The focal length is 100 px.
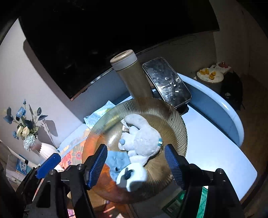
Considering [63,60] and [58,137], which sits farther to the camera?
[58,137]

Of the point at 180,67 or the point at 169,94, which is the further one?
the point at 180,67

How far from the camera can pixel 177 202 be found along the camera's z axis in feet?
0.48

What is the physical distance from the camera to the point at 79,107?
450 millimetres

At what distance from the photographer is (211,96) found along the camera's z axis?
0.624ft

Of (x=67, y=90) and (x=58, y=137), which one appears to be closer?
(x=67, y=90)

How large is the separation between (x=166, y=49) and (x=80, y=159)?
2.072ft

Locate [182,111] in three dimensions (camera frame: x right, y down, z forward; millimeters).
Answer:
(142, -21, 288)

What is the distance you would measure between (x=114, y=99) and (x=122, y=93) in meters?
0.05

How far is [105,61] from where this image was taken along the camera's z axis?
11.42 inches

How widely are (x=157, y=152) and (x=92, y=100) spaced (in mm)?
381

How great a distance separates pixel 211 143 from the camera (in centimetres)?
19.5

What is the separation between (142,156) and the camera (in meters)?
0.23

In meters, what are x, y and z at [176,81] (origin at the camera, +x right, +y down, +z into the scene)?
(0.115, -0.102, 0.257)

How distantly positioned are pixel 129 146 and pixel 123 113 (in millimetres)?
122

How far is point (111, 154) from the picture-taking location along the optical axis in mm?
286

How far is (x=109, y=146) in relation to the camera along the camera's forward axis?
12.46 inches

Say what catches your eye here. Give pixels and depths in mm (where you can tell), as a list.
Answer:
- white-and-blue ring-shaped roll (132, 174)
- blue cloth (117, 161): 247 mm
- beige thermos (132, 75): 256 mm
- propped phone (166, 82): 263 mm
- pale plush bunny (142, 139): 227 mm
- ribbed amber glass plate (172, 117)
